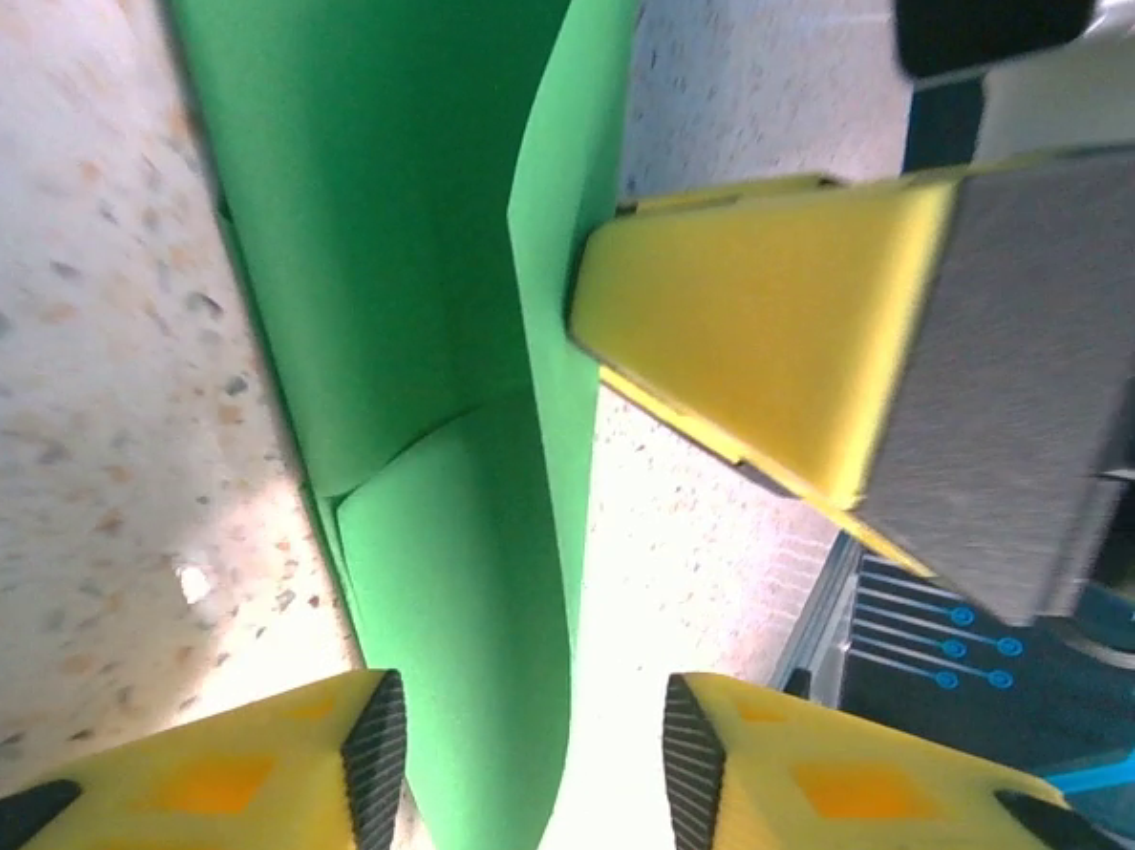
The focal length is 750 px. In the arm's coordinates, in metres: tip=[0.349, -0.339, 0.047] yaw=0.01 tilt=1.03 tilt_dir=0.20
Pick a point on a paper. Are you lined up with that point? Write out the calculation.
Paper: pixel (449, 360)
Where the gripper would land if it went straight down: (328, 624)
Gap right in the picture: about 0.024 m
Gap up in the picture: about 0.037 m
Picture right, in the arm's axes = (cos(yaw), sin(yaw)) = (cos(0.01), sin(0.01)) = (1.000, 0.010)
Picture up, in the arm's axes = (-sin(yaw), cos(yaw)) = (-0.010, 1.000)
Move = gap right * picture right + gap up * picture up = 0.024 * (1.000, 0.010) + 0.037 * (-0.010, 1.000) = (0.024, 0.037) m
New position = tip + move = (0.349, -0.339) + (0.024, 0.037) = (0.373, -0.302) m
Length of the move = sqrt(0.024^2 + 0.037^2) = 0.044 m
Lined up (within 0.02 m)? 0.044 >= 0.02, so no
